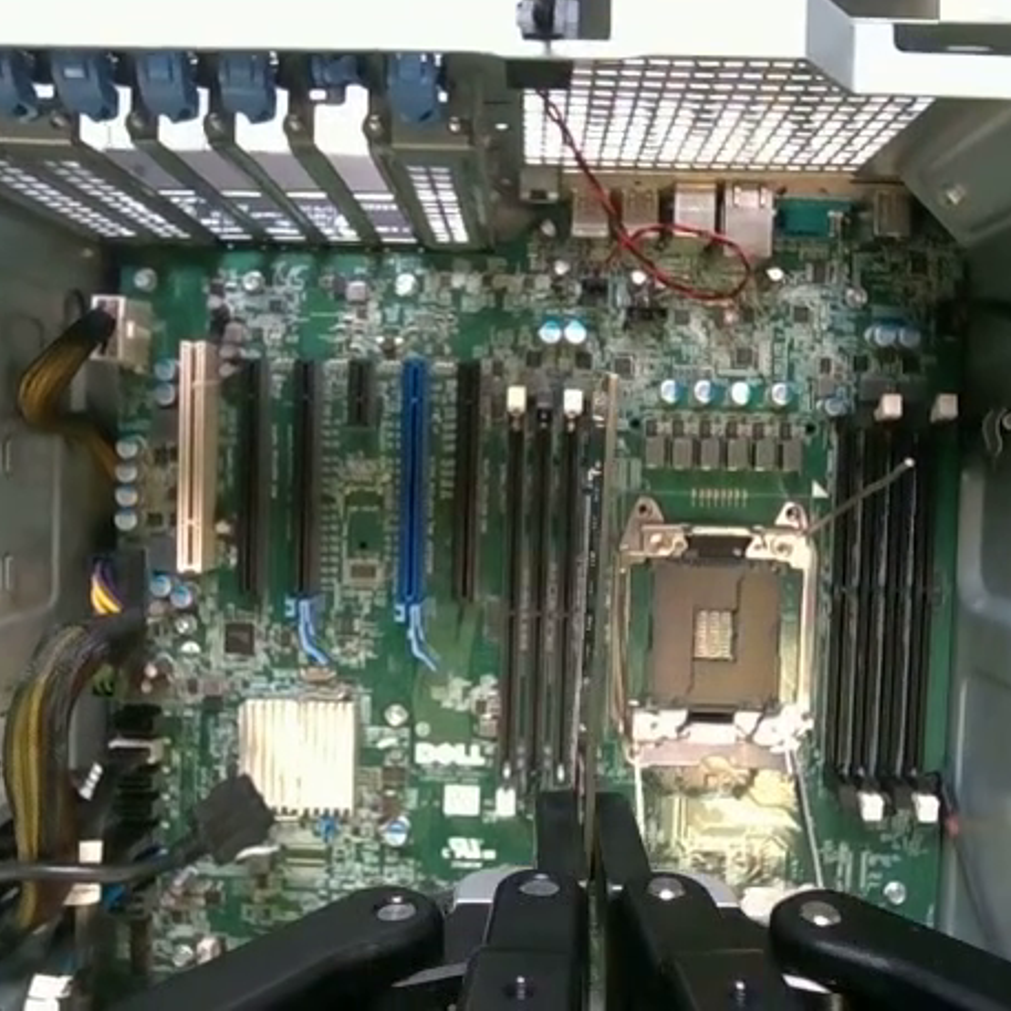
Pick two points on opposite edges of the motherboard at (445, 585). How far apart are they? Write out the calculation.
True span ≈ 30.7 cm
Edge pixels: (148, 605), (951, 552)
Apparent span = sqrt((951 - 148)^2 + (605 - 552)^2) = 805 px
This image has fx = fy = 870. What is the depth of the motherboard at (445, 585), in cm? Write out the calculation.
Depth = focal length * true span / apparent span = 870 * 30.7 / 805 = 33.2 cm
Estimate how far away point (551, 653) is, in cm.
33.5
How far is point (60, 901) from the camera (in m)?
0.278
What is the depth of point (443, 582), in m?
0.337
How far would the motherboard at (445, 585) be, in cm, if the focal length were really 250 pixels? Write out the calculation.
Depth = focal length * true span / apparent span = 250 * 30.7 / 805 = 9.5 cm
